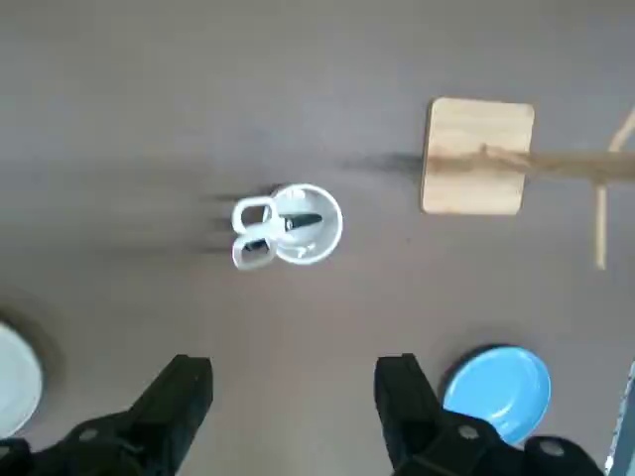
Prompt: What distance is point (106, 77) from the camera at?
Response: approximately 46.5 cm

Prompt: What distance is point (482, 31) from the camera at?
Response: approximately 52.6 cm

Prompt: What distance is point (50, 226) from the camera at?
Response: approximately 49.0 cm

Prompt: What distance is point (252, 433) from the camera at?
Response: approximately 60.5 cm

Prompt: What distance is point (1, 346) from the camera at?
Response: approximately 49.9 cm

